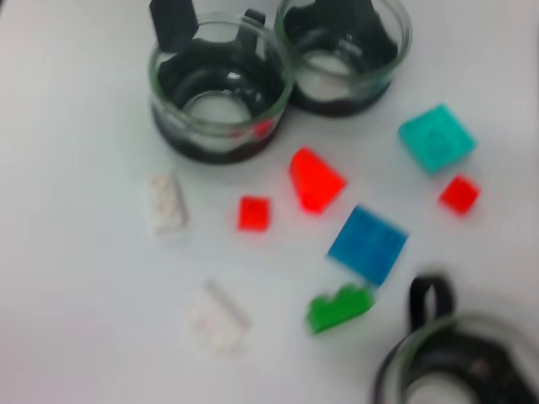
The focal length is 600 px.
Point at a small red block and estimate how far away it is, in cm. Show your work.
Pixel: (317, 182)
Edges: (290, 164), (331, 199)
Size in the image = √((331 - 290)² + (199 - 164)²) = 54 px
Actual size ≈ 3.0 cm
Depth = focal length · actual size / size in the image = 600 · 3.0 / 54 = 33.3 cm
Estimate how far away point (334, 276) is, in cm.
31.9
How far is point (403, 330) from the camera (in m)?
0.309
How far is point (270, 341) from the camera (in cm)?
29.9
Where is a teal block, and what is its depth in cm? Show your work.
Pixel: (437, 140)
Edges: (418, 116), (455, 162)
Size in the image = √((455 - 418)² + (162 - 116)²) = 59 px
Actual size ≈ 3.4 cm
Depth = focal length · actual size / size in the image = 600 · 3.4 / 59 = 34.6 cm
